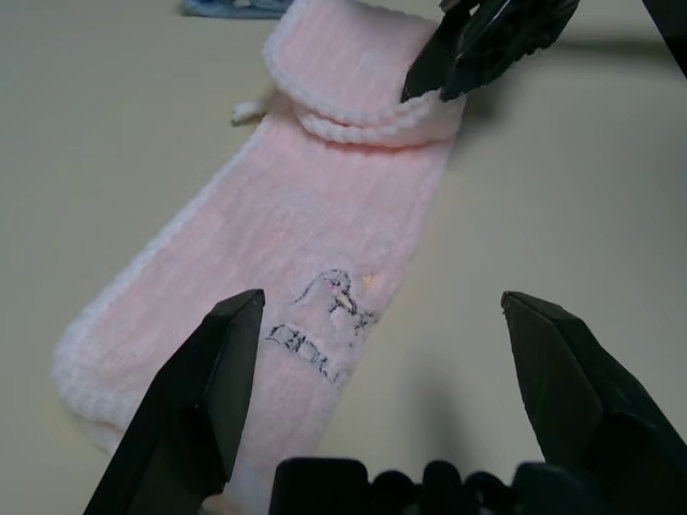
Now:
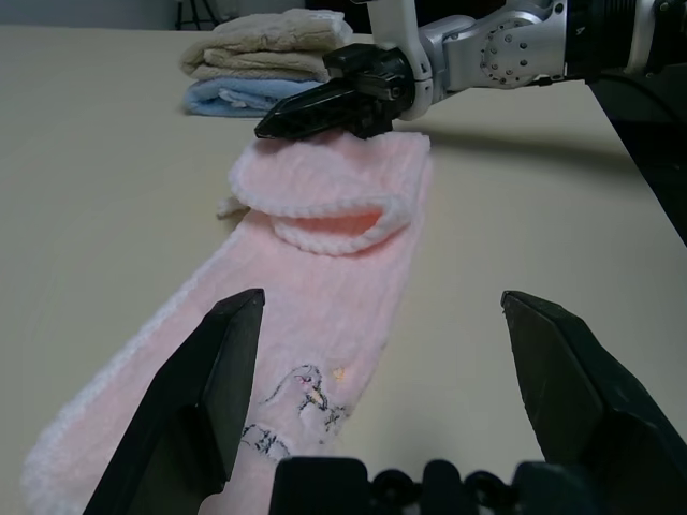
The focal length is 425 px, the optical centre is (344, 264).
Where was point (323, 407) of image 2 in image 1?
[352, 311]
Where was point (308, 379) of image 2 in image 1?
[337, 283]
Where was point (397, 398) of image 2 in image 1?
[428, 306]
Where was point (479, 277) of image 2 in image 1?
[516, 187]
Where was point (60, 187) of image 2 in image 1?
[65, 86]
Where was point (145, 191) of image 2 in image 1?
[156, 92]
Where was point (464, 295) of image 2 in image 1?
[500, 206]
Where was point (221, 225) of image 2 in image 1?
[238, 130]
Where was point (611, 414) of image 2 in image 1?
on the gripper
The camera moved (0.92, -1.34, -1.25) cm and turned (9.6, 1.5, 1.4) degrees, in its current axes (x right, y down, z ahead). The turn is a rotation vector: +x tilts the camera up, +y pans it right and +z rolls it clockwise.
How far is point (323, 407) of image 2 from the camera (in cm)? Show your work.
Match in image 1: (352, 311)
Lens distortion: small
Without the rotation = (352, 311) rotated by (-9.6, -1.5, -1.4) degrees = (343, 385)
Shift in y = 385 − 407 = -22 px
Pixels from centre = 385 − 264 = 121 px
Depth = (focal length × move down − pixels from centre × move ahead) ÷ shift = (425 × (-1.34) − 121 × (-1.25)) ÷ (-22) = (-569.5 − (-151.25)) ÷ (-22) = -418.25 ÷ (-22) = 19.0 cm
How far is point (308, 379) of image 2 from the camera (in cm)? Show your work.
Match in image 1: (337, 283)
Lens distortion: small
Without the rotation = (337, 283) rotated by (-9.6, -1.5, -1.4) degrees = (327, 356)
Shift in y = 356 − 379 = -23 px
Pixels from centre = 356 − 264 = 92 px
Depth = (focal length × move down − pixels from centre × move ahead) ÷ shift = (425 × (-1.34) − 92 × (-1.25)) ÷ (-23) = (-569.5 − (-115)) ÷ (-23) = -454.5 ÷ (-23) = 19.8 cm
